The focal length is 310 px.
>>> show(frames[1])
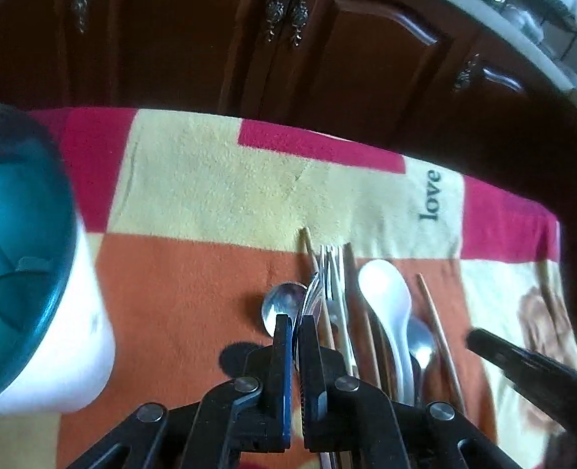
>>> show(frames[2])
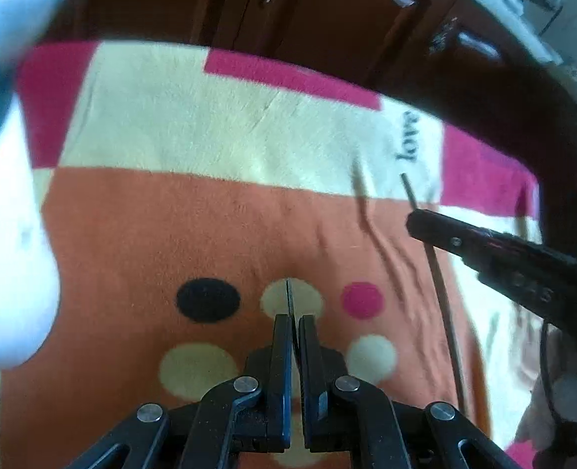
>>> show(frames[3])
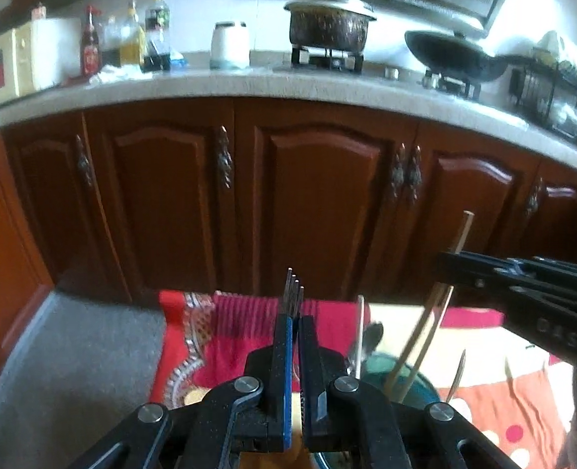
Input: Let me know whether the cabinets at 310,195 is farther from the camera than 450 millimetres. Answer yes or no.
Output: yes
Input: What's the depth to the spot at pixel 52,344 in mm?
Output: 825
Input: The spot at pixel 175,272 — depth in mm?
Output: 882
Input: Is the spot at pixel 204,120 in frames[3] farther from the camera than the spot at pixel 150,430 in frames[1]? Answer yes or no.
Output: yes
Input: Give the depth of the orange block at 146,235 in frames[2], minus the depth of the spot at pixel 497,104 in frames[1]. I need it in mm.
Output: -440
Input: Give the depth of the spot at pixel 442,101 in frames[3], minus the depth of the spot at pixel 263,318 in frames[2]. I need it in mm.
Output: 378
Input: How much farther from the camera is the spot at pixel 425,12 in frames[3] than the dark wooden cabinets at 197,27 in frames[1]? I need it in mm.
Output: 374
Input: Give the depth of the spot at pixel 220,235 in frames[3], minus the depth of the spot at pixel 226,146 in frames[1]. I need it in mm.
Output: 556
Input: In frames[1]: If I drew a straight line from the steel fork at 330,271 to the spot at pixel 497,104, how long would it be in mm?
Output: 733
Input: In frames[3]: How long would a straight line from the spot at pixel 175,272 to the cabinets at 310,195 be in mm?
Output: 473
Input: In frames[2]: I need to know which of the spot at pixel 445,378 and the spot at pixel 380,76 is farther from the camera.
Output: spot at pixel 380,76
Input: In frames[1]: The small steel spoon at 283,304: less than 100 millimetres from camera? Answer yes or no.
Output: no
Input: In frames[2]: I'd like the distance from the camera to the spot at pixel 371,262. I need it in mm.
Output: 222
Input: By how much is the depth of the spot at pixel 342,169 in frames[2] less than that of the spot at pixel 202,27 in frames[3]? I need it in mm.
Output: 691
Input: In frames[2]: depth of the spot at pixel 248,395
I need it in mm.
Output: 74
